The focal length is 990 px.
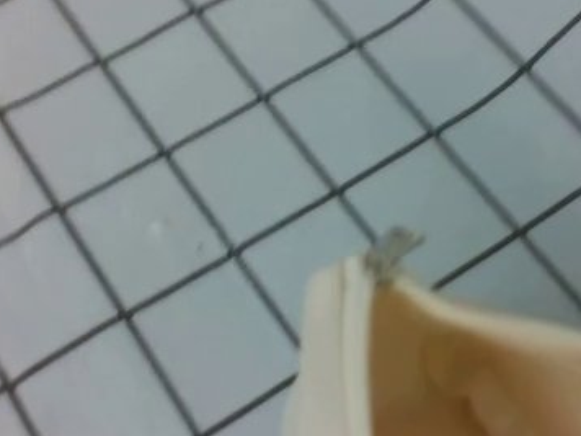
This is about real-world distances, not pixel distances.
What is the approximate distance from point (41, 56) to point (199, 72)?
0.069m

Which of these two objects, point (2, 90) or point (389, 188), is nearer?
point (389, 188)

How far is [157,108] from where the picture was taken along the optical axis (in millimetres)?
407

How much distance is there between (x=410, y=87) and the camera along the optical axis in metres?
0.392

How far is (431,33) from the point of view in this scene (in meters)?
0.403

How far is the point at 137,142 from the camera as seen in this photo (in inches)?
15.77

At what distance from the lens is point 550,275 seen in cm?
34.2

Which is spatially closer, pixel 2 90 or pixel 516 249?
pixel 516 249

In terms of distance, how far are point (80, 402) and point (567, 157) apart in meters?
0.196

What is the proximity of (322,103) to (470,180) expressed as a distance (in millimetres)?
68

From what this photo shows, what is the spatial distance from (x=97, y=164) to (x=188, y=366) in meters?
0.098

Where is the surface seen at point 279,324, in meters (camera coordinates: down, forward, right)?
(0.037, 0.347, -0.004)

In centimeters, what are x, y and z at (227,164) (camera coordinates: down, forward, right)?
(-2.1, 38.7, -2.4)

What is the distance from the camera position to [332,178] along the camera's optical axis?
376 mm

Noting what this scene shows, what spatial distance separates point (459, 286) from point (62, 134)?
0.563 ft

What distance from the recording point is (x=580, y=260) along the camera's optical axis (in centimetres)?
34.2

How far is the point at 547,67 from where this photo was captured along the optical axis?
0.383 m

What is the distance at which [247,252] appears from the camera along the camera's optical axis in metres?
0.365

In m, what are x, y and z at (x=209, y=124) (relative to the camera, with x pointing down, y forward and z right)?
(-0.037, 0.399, -0.032)

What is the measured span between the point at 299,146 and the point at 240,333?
8.1cm

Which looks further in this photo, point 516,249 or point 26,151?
point 26,151
